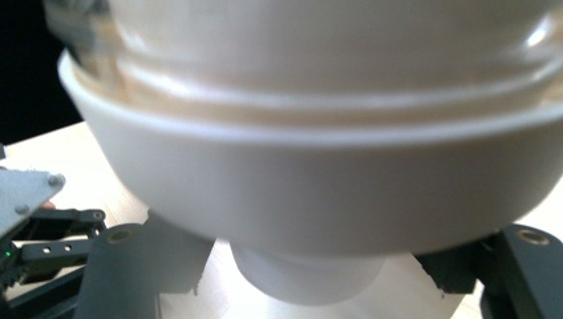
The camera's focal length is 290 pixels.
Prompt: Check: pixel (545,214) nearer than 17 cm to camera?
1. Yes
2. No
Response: 2. No

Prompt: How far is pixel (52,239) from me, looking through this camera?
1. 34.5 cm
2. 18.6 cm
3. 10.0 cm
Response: 2. 18.6 cm

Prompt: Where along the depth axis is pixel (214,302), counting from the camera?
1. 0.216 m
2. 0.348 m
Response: 1. 0.216 m

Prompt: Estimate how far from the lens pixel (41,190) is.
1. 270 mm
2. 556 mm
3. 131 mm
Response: 3. 131 mm

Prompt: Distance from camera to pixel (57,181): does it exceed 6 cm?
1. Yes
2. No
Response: 1. Yes

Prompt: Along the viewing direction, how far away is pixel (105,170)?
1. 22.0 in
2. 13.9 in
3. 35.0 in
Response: 2. 13.9 in

